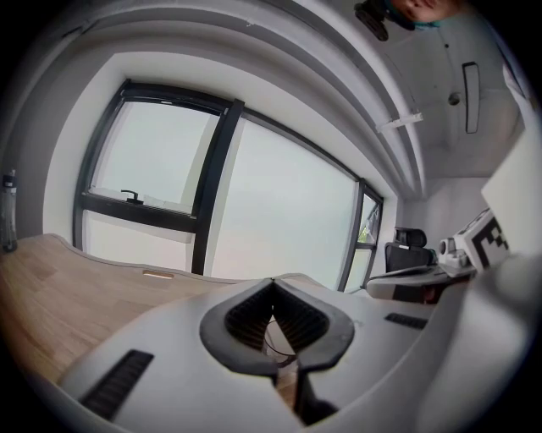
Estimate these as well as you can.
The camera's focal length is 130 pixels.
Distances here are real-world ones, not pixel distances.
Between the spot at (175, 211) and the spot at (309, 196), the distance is 107.6 cm.
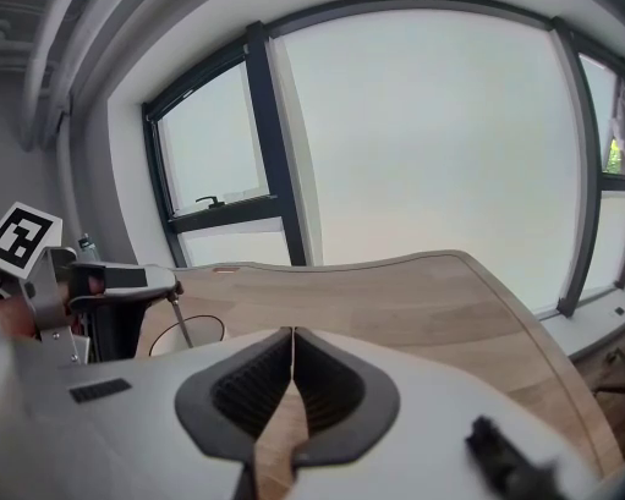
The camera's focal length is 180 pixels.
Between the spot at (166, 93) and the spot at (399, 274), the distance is 153.9 cm.
